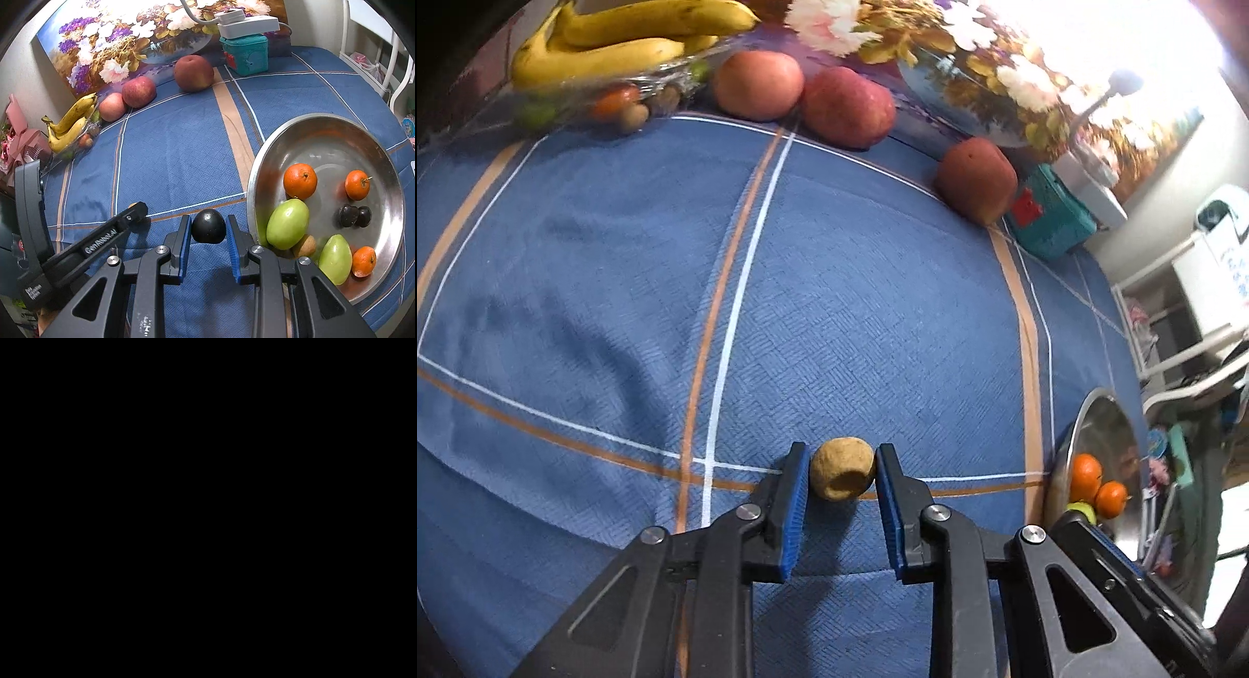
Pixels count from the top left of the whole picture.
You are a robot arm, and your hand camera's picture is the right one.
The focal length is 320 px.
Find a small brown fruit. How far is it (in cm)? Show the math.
Pixel: (841, 467)
Edges: (841, 437), (841, 502)
Size in pixels = 502 - 437 = 65 px
True size ≈ 2.4 cm
Distance = focal length · true size / size in pixels = 320 · 2.4 / 65 = 11.8 cm
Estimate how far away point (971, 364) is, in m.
0.182
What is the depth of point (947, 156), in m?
0.219
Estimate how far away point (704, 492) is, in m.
0.107
